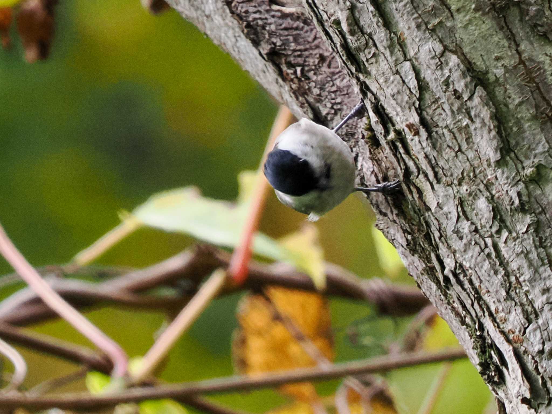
The distance from the camera to the brown dried leaf @ 276,338 is 0.423 meters.
Straight-line distance, the thin twig @ 256,202 to the green leaf @ 210,226: 0.023 meters.
Seen from the camera, the bird @ 314,168 lies at a depth of 0.268 meters.
Checking the spot at 390,54 against the green leaf @ 210,226, the farther from the camera turns out to be the green leaf @ 210,226.
